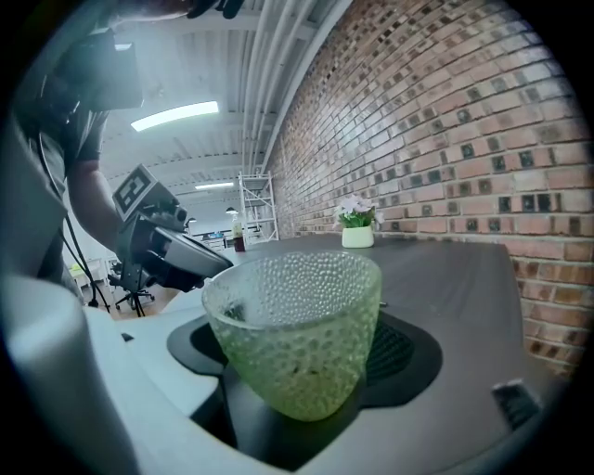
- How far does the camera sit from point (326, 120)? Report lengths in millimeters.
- About 871 millimeters.
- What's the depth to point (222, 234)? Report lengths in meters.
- That's 4.374 meters.
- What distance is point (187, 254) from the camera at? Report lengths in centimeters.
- Approximately 13.6 centimeters.
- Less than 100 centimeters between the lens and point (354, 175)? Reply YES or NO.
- YES
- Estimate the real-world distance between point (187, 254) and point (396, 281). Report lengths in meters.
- The distance is about 0.317 meters.
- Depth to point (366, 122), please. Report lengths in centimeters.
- The camera is 58.2 centimeters from point (366, 122).
